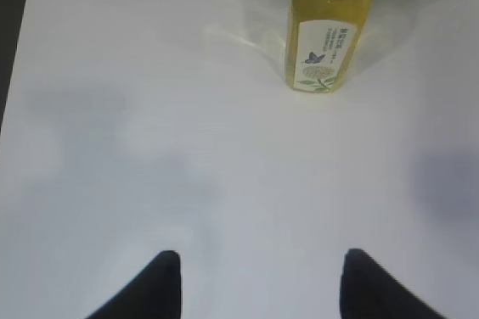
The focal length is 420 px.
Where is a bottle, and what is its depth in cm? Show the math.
Position in the image: (324, 38)
Opposite edges: (288, 30), (360, 37)
Span in the image = sqrt((360 - 288)^2 + (37 - 30)^2) = 72 px
Physical span ≈ 5.8 cm
Distance = focal length * physical span / span in the image = 420 * 5.8 / 72 = 33.8 cm
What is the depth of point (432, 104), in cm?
42.5
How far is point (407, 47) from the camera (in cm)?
44.2
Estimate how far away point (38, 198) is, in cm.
41.7
